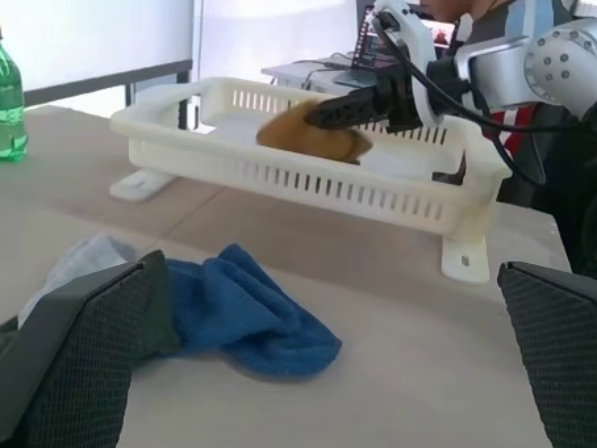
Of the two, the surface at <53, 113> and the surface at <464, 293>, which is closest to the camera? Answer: the surface at <464, 293>
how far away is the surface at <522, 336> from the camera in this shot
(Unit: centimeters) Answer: 9.3cm
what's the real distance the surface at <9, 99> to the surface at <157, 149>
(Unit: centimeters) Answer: 23.4cm
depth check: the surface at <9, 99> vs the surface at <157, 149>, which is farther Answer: the surface at <9, 99>
